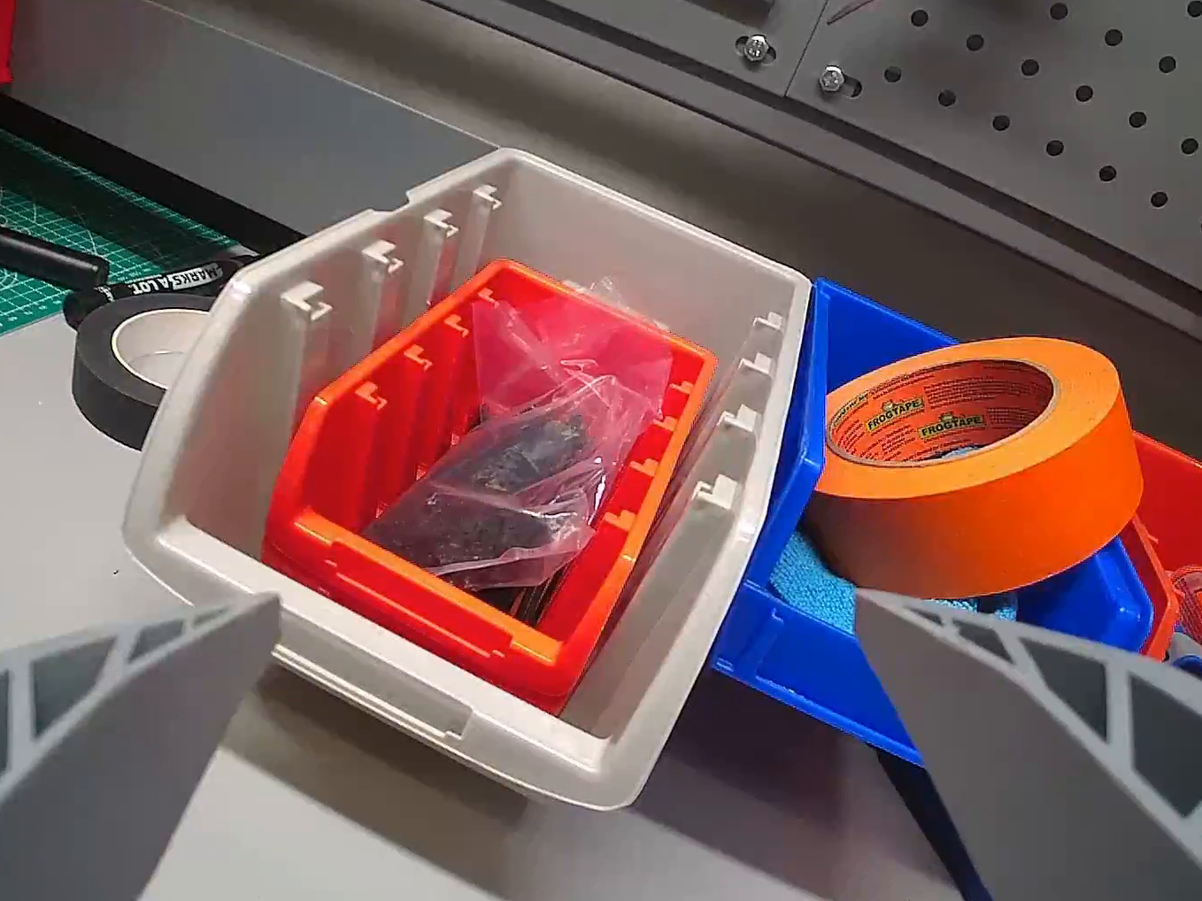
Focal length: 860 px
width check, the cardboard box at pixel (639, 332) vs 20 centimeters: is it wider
There isn't a cardboard box in this view.
